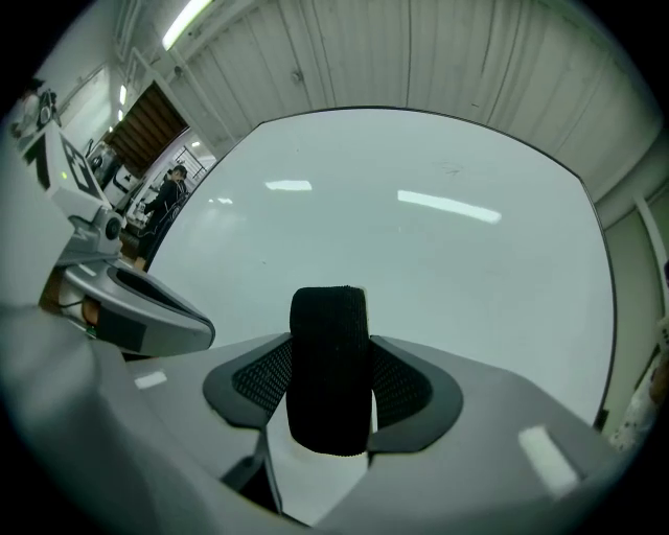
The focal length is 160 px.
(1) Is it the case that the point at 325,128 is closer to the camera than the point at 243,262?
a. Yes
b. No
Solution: b
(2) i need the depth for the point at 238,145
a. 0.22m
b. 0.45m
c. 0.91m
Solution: b
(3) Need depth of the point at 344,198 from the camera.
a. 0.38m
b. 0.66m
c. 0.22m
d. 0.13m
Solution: c
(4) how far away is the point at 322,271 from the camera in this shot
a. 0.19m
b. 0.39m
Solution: a
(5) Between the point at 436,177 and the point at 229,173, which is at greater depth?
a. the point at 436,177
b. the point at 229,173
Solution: b
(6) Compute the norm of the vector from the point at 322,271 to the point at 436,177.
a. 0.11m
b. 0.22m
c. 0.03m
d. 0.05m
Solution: b
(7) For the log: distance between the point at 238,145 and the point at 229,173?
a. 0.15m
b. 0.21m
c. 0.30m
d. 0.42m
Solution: b
